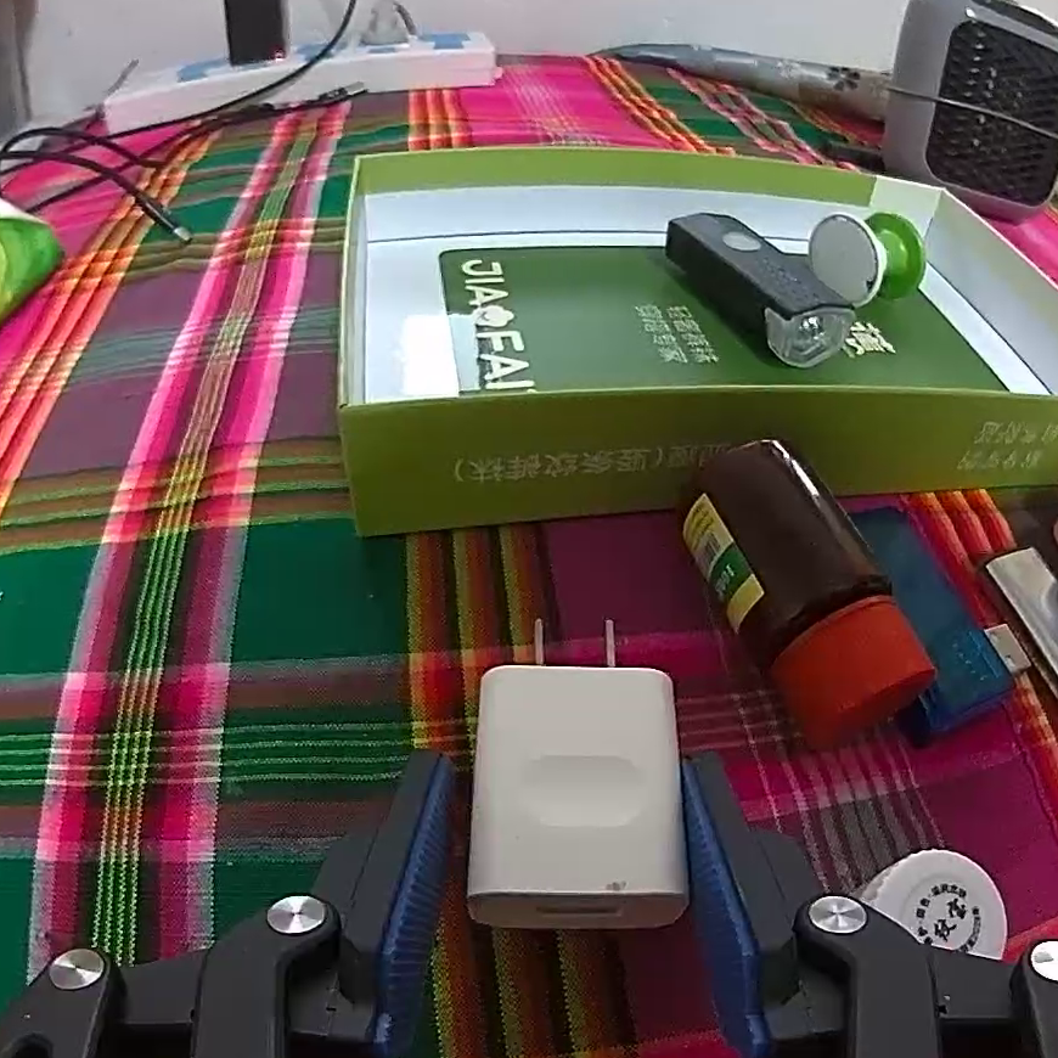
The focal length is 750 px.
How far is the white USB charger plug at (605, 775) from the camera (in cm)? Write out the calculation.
Physical size: about 3.1 cm
Endpoints: (474, 775), (679, 775)
Apparent size = 679 - 474 = 205 px
Distance from the camera = focal length * physical size / apparent size = 750 * 3.1 / 205 = 11.3 cm
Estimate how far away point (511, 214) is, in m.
0.24
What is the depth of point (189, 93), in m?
0.35
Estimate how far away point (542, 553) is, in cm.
16.1
